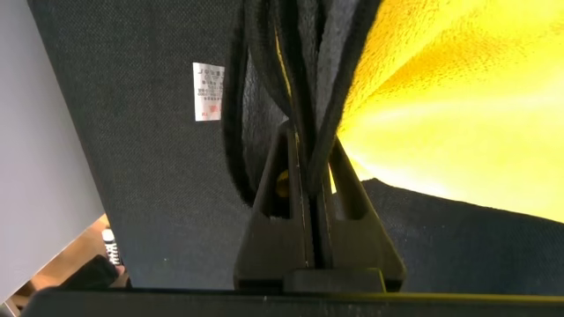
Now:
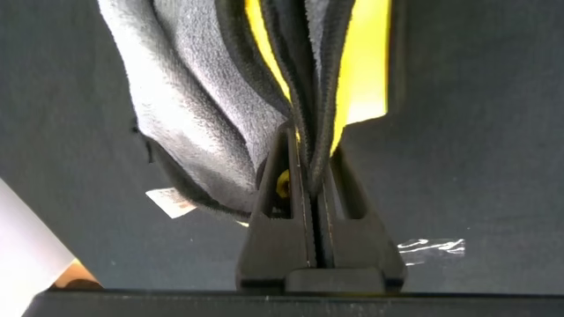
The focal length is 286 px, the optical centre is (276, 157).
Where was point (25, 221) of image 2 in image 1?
[64, 172]
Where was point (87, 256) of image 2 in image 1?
[139, 244]
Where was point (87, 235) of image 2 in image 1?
[157, 223]
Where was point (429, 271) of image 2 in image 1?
out of view
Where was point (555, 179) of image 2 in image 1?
out of view
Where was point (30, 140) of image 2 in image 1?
[155, 86]
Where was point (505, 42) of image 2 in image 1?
out of view
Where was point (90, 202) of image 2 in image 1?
[191, 189]
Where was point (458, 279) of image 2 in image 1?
out of view
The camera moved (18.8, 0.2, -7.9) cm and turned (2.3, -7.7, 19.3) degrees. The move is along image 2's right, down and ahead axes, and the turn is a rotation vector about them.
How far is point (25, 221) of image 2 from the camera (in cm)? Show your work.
In image 1: (64, 172)
Lens distortion: small
With the camera's turn undone = (64, 172) rotated by (-2.3, 7.7, -19.3) degrees = (134, 240)
Disparity in x = 134 - 25 = 109 px
Pixels from centre = 134 - 276 = -142 px
Depth = (focal length * move right - pixels from centre * move ahead) / disparity = (286 * 18.8 - (-142) * (-7.9)) / 109 = (5376.8 - 1121.8) / 109 = 4255 / 109 = 39.0 cm
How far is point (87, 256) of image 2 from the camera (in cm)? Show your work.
In image 1: (139, 244)
Lens distortion: small
With the camera's turn undone = (139, 244) rotated by (-2.3, 7.7, -19.3) degrees = (218, 285)
Disparity in x = 218 - 87 = 131 px
Pixels from centre = 218 - 276 = -58 px
Depth = (focal length * move right - pixels from centre * move ahead) / disparity = (286 * 18.8 - (-58) * (-7.9)) / 131 = (5376.8 - 458.2) / 131 = 4918.6 / 131 = 37.5 cm
